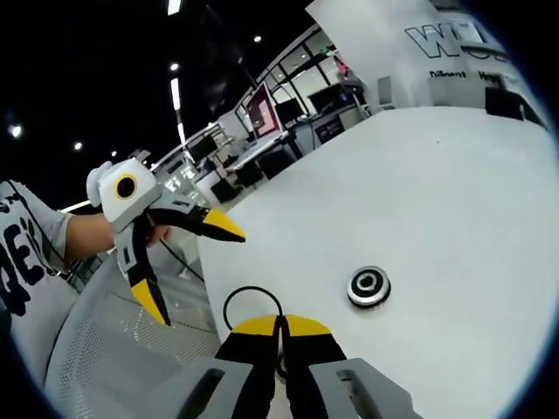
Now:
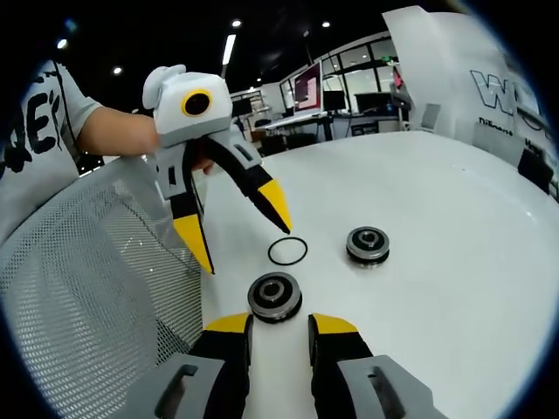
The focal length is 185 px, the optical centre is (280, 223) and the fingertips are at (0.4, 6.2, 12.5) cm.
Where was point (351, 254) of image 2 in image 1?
[354, 302]
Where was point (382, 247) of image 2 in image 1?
[382, 285]
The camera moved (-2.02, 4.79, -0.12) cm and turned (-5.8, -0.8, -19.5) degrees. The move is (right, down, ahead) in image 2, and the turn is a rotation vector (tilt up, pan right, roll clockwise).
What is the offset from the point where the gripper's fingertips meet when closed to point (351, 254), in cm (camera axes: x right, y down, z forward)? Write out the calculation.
Same point in image 1: (354, 302)
Lens distortion: too large to triangulate
Depth by eye ≈ 15.7 cm
Right of the camera ≈ 6.4 cm
Down from the camera ≈ 2.8 cm
From the fingertips = (right, down, depth) − fingertips = (6.4, 2.8, 15.7) − (0.4, 6.2, 12.5) = (6.0, -3.4, 3.2) cm
Would the fingertips close on that exact spot? no
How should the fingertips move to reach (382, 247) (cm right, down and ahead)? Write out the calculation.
Same point in image 1: (382, 285)
Lens distortion: too large to triangulate
Depth by eye ≈ 14.6 cm
Right of the camera ≈ 9.0 cm
Down from the camera ≈ 2.2 cm
From the fingertips = (right, down, depth) − fingertips = (9.0, 2.2, 14.6) − (0.4, 6.2, 12.5) = (8.6, -4.0, 2.1) cm
Would the fingertips close on that exact spot? no
